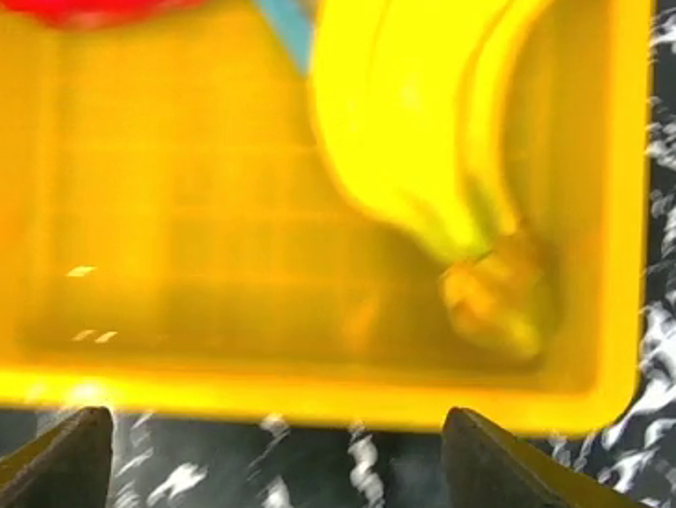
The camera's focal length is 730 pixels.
[request] does the spot at (8, 438) exceed 10 centimetres in distance from the camera
Write 1 for yes and 0 for no.
[reply] 1
[request] Report the point-to-point distance between the spot at (517, 418) and the spot at (399, 386). No need to be exact.
[reply] around 4 centimetres
[request] Let me know the depth of the spot at (67, 10). No need to be exact.
[reply] around 26 centimetres
[request] How far is the spot at (517, 418) from where the picture was taken? No need to be exact.
[reply] around 23 centimetres
[request] Check the photo: how much farther is the spot at (212, 427) than the spot at (399, 386)? No need to be exact.
[reply] around 5 centimetres
[request] So how far away from us is the spot at (17, 69) in this picture? No need to be exact.
[reply] around 29 centimetres
[request] Where along the depth axis is the spot at (219, 17), counting from the camera? No need to be exact.
[reply] around 31 centimetres
